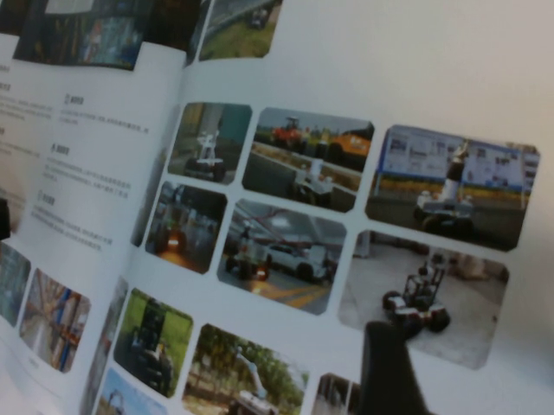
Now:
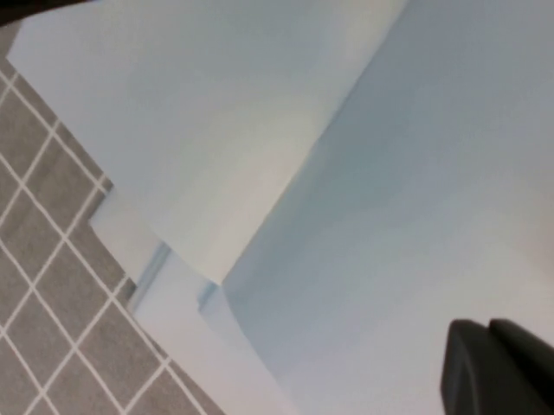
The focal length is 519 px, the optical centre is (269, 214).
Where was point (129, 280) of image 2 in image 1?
out of view
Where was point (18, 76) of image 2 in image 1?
out of view
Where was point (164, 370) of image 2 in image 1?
out of view
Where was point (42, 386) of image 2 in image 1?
out of view
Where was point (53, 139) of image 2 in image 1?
out of view
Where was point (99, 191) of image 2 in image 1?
out of view
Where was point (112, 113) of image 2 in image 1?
out of view
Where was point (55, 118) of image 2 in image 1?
out of view
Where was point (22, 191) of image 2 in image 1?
out of view
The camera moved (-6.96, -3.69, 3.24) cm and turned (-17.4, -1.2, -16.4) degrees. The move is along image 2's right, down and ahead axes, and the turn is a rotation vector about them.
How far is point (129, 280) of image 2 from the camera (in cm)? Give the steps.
Match in image 1: out of view, so can't triangulate
Depth by eye ≈ 27.2 cm
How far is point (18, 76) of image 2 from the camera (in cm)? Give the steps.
Match in image 1: out of view, so can't triangulate
Depth by eye ≈ 29.5 cm
